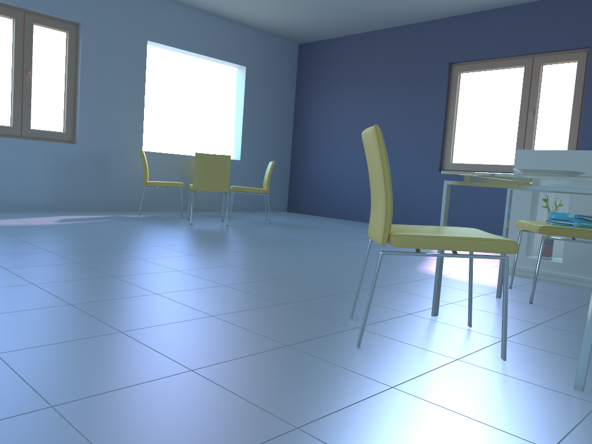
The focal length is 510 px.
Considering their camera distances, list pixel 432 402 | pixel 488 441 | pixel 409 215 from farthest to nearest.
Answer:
pixel 409 215, pixel 432 402, pixel 488 441

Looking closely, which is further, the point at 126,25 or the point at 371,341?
the point at 126,25

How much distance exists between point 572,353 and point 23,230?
11.6 feet

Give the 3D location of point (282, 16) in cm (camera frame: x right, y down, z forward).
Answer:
(-17, -255, 635)

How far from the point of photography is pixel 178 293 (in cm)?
216

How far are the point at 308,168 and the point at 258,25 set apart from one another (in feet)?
6.81

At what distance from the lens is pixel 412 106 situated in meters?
6.28

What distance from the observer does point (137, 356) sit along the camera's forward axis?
142 cm

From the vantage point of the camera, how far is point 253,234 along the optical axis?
14.9ft

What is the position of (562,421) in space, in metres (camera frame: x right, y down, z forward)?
(0.62, 0.47, 1.20)

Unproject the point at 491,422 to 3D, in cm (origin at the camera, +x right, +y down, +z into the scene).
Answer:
(44, 46, 116)

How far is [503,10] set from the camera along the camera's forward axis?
5.49 m

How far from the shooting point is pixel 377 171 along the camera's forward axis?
1613 millimetres

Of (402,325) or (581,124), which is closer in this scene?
(402,325)

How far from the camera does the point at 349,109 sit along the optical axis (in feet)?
22.8

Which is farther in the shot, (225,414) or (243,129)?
(243,129)

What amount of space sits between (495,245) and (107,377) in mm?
1150

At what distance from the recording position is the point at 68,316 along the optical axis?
174 cm

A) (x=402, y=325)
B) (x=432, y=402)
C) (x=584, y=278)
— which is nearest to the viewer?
(x=432, y=402)

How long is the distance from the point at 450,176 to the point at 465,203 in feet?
1.17

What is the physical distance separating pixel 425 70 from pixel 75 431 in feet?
19.5

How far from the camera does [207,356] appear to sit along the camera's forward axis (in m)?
1.45

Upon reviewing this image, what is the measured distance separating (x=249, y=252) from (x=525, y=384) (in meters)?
2.28
